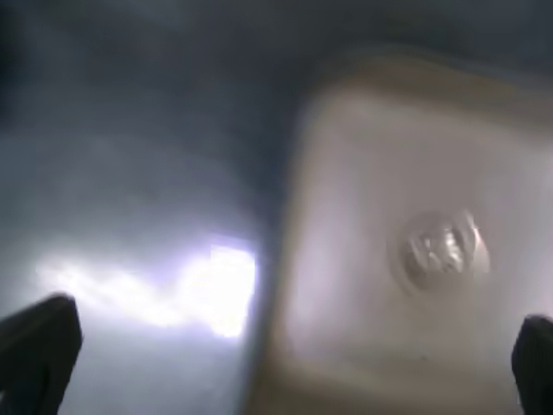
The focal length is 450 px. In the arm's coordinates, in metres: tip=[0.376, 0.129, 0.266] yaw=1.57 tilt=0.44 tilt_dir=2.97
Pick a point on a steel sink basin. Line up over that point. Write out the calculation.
Steel sink basin: pixel (504, 200)
Where the gripper would land: (273, 197)
Error right in the image: about 0.191 m
Error up in the image: about 0.000 m
Image right, in the arm's axes = (cos(yaw), sin(yaw)) = (cos(1.57), sin(1.57)) = (0.001, 1.000)
Image up, in the arm's axes = (-sin(yaw), cos(yaw)) = (-1.000, 0.001)
Move = error right * image right + error up * image up = 0.191 * (0.001, 1.000) + 0.000 * (-1.000, 0.001) = (0.000, 0.191) m
Target = tip + move = (0.376, 0.129) + (0.000, 0.191) = (0.376, 0.320) m
Distance to move = sqrt(0.000^2 + 0.191^2) = 0.191 m
Lined up to begin with (within 0.02 m)? 0.191 >= 0.02, so no
